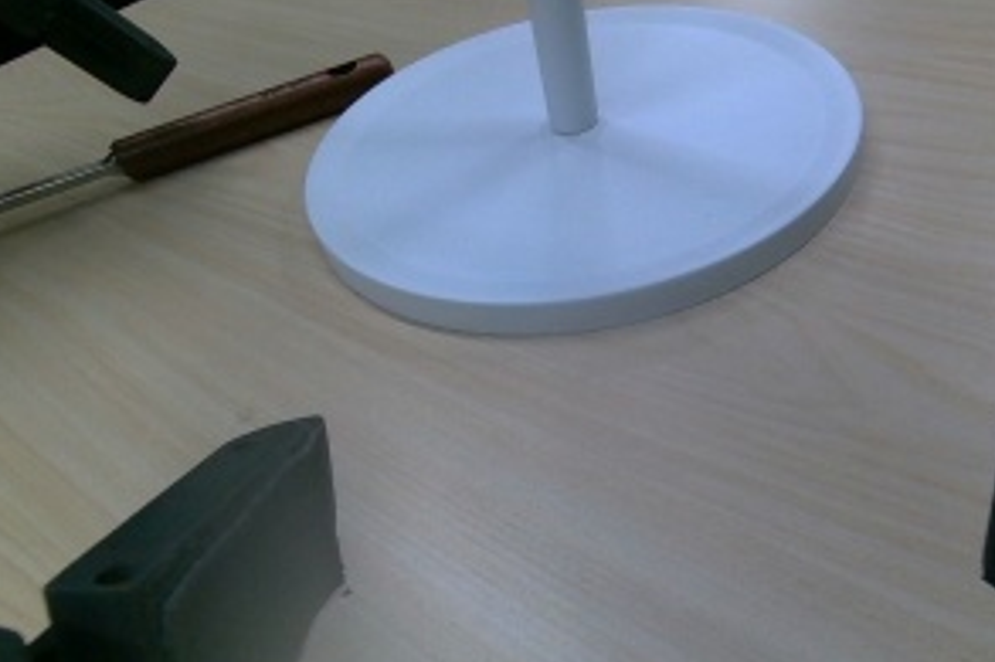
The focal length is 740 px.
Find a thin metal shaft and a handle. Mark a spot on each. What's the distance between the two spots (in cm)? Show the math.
Thin metal shaft: pixel (83, 174), depth ~ 32.2 cm
Handle: pixel (290, 103), depth ~ 32.8 cm
Offset in the image plane ~ 9.5 cm
Depth offset = 32.8 - 32.2 = 0.6 cm
Distance = sqrt(offset in the image plane**2 + depth offset**2) = sqrt(9.5**2 + 0.6**2) = 9.5 cm
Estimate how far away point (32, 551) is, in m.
0.194
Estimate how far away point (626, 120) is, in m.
0.275
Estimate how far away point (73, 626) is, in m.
0.060
